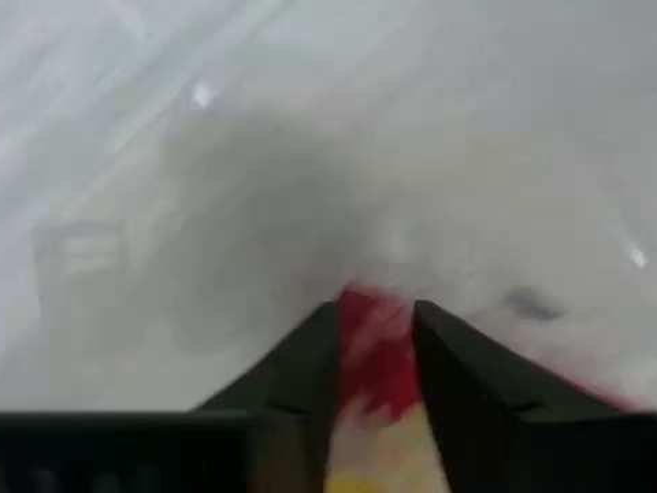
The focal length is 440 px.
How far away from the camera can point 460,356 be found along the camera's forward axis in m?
0.08

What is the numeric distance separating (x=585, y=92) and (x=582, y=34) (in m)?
0.01

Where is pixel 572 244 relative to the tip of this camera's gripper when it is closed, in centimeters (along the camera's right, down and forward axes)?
(5.3, -2.1, 0.8)

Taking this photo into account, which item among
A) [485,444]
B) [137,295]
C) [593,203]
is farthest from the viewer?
[593,203]

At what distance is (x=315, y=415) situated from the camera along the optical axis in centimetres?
7.0

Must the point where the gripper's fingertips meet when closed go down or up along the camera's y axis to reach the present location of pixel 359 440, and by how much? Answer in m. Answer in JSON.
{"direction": "down", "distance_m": 0.027}

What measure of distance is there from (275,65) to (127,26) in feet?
0.09

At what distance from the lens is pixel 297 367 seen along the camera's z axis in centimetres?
7.3

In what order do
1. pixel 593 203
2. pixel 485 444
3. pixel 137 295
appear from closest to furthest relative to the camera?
pixel 485 444 < pixel 137 295 < pixel 593 203

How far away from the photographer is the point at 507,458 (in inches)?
2.34

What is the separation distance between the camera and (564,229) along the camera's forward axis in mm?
116

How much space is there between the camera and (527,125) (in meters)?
0.11

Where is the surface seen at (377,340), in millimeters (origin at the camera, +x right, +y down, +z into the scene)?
(11, 22, 103)

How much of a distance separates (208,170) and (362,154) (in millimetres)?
33

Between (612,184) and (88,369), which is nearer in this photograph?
(88,369)

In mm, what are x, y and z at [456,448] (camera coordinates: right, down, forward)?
(23, 36, 79)

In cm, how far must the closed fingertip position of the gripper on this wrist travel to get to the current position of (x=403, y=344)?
0.7

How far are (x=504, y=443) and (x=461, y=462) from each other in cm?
2.0

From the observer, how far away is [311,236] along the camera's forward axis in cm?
9.6

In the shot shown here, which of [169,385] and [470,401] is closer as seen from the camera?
[470,401]

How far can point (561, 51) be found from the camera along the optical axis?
108 mm

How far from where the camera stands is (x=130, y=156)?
0.09 metres

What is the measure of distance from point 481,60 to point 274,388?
8.6 cm

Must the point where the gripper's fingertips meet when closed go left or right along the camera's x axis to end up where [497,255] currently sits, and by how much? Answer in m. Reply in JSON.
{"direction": "right", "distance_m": 0.030}

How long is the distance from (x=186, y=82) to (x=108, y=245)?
0.04 metres

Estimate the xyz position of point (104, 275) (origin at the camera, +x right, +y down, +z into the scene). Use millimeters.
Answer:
(-43, 6, 86)

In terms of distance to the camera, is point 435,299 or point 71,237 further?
point 435,299
